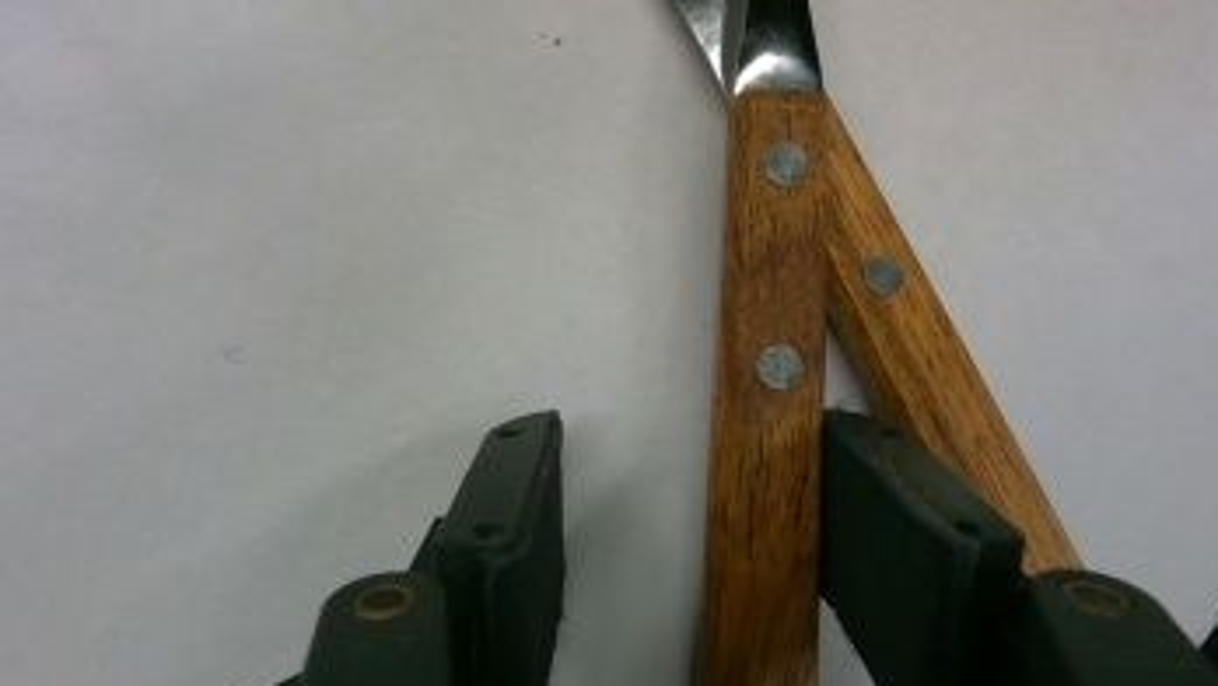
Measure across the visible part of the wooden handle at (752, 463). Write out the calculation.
True size ≈ 1.2 cm
Opposite edges: (711, 462), (816, 465)
Size in pixels = √((816 − 711)² + (465 − 462)²) = 105 px
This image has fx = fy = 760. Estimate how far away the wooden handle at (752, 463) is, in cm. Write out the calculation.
Depth = focal length × true size ÷ size in pixels = 760 × 1.2 ÷ 105 = 8.7 cm
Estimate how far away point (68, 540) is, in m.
0.104
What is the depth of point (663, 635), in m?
0.110
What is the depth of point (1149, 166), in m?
0.130
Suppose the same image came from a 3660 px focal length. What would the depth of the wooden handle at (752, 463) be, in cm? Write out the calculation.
Depth = focal length × true size ÷ size in pixels = 3660 × 1.2 ÷ 105 = 41.8 cm
